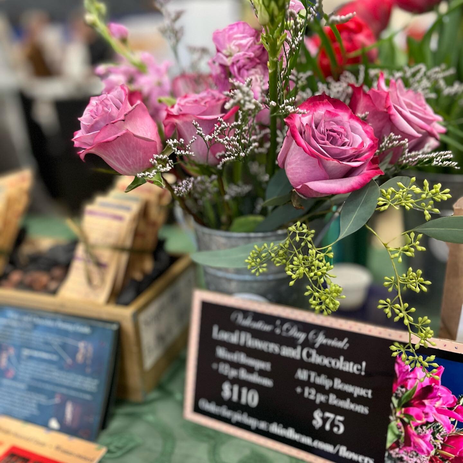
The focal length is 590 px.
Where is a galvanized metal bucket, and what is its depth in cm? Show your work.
Location: (242, 276)
Edges: (196, 237), (307, 304)
Span in the image = sqrt((307 - 196)^2 + (304 - 237)^2) = 130 px
Real span: about 11.0 cm
Distance = focal length * real span / span in the image = 590 * 11.0 / 130 = 49.9 cm
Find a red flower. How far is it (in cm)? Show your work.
Location: (350, 42)
Edges: (318, 59), (372, 32)
Span in the image = sqrt((372 - 318)^2 + (59 - 32)^2) = 60 px
Real span: about 5.2 cm
Distance = focal length * real span / span in the image = 590 * 5.2 / 60 = 51.1 cm
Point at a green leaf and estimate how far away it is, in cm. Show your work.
Location: (225, 256)
Edges: (194, 260), (262, 243)
Span in the image = sqrt((262 - 194)^2 + (260 - 243)^2) = 70 px
Real span: about 5.3 cm
Distance = focal length * real span / span in the image = 590 * 5.3 / 70 = 44.7 cm
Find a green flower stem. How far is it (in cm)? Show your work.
Location: (272, 100)
Edges: (271, 176), (274, 39)
Span in the image = sqrt((274 - 271)^2 + (176 - 39)^2) = 137 px
Real span: about 9.7 cm
Distance = focal length * real span / span in the image = 590 * 9.7 / 137 = 41.8 cm
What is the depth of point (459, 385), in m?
0.423
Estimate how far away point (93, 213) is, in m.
0.587
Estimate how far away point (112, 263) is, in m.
0.566
